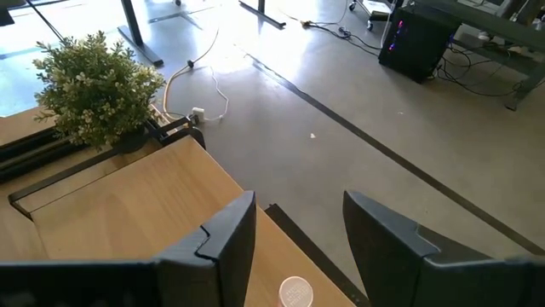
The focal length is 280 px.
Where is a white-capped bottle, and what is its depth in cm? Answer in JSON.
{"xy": [296, 292], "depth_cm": 21.0}
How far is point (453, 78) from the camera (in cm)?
246.3
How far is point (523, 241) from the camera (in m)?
1.471
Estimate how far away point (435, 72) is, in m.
2.536
